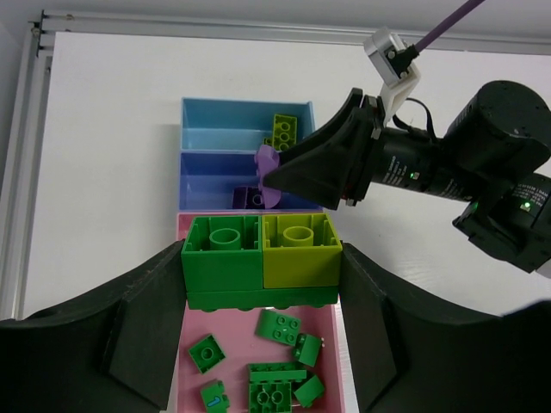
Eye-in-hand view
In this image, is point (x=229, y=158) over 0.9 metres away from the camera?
no
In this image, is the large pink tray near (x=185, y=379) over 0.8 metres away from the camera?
no
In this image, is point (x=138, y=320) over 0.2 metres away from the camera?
no
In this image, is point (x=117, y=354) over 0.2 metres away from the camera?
no
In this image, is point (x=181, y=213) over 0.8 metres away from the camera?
no
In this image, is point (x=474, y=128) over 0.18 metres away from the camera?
yes
